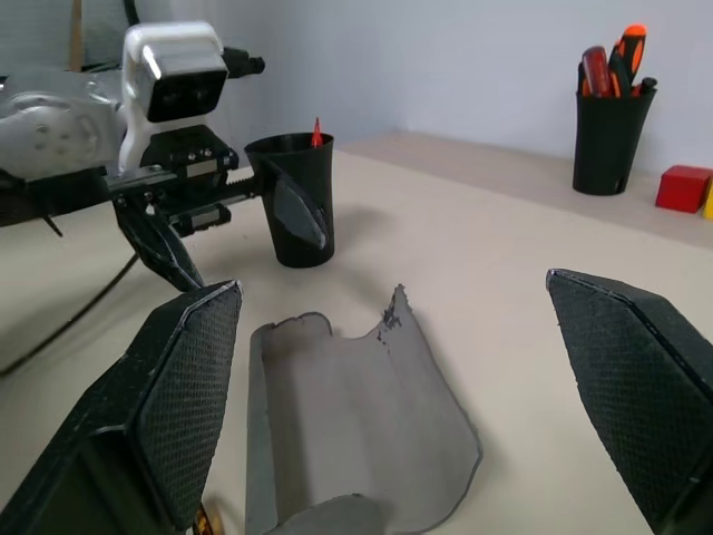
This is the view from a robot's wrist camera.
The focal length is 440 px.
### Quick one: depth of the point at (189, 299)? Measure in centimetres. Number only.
8.1

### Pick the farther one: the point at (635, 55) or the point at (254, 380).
point at (635, 55)

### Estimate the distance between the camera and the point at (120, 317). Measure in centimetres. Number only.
37.1

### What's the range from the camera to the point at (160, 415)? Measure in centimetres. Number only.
6.3

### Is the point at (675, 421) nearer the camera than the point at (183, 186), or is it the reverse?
point at (675, 421)

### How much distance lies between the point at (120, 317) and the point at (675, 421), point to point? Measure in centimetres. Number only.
39.1

